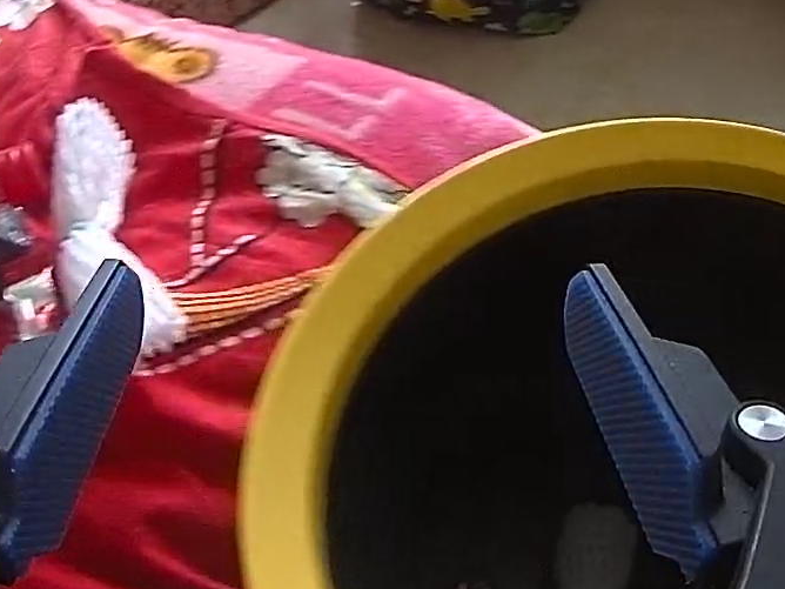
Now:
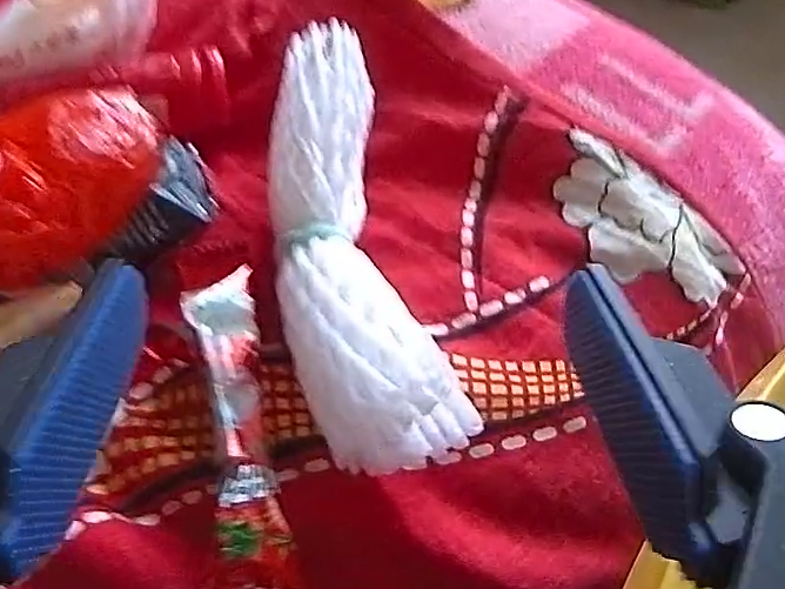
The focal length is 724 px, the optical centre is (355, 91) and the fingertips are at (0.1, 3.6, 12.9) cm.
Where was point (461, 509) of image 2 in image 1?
[199, 392]
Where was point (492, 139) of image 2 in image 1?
[213, 155]
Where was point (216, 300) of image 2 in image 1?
[24, 287]
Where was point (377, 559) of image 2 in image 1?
[138, 432]
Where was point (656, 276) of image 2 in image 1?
[334, 216]
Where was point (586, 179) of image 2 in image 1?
[277, 164]
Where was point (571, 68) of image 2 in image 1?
[283, 97]
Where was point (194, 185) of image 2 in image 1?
[16, 226]
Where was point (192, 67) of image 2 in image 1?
[11, 156]
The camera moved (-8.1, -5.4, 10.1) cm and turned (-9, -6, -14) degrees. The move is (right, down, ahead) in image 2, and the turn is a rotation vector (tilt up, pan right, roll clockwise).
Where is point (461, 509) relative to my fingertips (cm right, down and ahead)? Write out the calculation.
Match in image 1: (199, 392)
Lens distortion: too large to triangulate
Depth ≈ 16.8 cm
Right of the camera ≈ 2.8 cm
Down from the camera ≈ 11.1 cm
Offset = (right, down, depth) − fingertips = (2.8, 11.1, 16.8) − (0.1, 3.6, 12.9) = (2.7, 7.5, 3.9) cm
If I closed now, would that point be between the fingertips? no
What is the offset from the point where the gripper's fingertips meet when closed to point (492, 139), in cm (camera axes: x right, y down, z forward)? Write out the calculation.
Match in image 1: (213, 155)
Lens distortion: small
Corrected for the turn = (213, 155) rotated by (9, 6, 14) degrees = (292, 15)
Shift in x = 292 − 492 = -200 px
Pixels from centre = 292 − 355 = -63 px
Depth = (focal length × move right − pixels from centre × move ahead) / shift = (724 × (-8.1) − (-63) × 10.1) / (-200) = (-5864.4 − (-636.3)) / (-200) = -5228.1 / (-200) = 26.1 cm
Right of the camera = (x − centre x) × depth / focal length = (492 − 355) × 26.1 / 724 = 4.9 cm
Down from the camera = (y − centre y) × depth / focal length = (139 − 91) × 26.1 / 724 = 1.7 cm
Offset = (right, down, depth) − fingertips = (4.9, 1.7, 26.1) − (0.1, 3.6, 12.9) = (4.8, -1.9, 13.2) cm
If I closed now, would that point be between the fingertips? no
